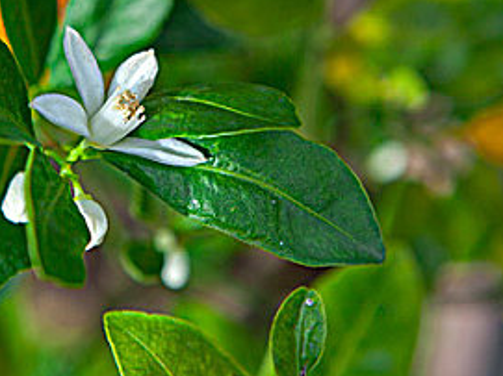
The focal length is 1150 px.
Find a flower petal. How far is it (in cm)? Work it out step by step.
Position in the image: (162, 150)
Opposite edges: (112, 145), (206, 160)
Size in pixels = √((206 - 112)² + (160 - 145)²) = 95 px
Actual size ≈ 1.7 cm
Depth = focal length × actual size / size in pixels = 1150 × 1.7 / 95 = 20.6 cm
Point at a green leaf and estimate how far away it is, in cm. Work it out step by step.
Position in the image: (270, 195)
Opposite edges: (103, 154), (377, 228)
Size in pixels = √((377 - 103)² + (228 - 154)²) = 284 px
Actual size ≈ 4.9 cm
Depth = focal length × actual size / size in pixels = 1150 × 4.9 / 284 = 19.8 cm
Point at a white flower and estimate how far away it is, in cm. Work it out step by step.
Position in the image: (112, 106)
Opposite edges: (65, 56), (199, 163)
Size in pixels = √((199 - 65)² + (163 - 56)²) = 171 px
Actual size ≈ 3.1 cm
Depth = focal length × actual size / size in pixels = 1150 × 3.1 / 171 = 20.8 cm
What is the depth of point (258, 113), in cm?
19.3
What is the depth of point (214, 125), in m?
0.194
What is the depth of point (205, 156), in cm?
20.2
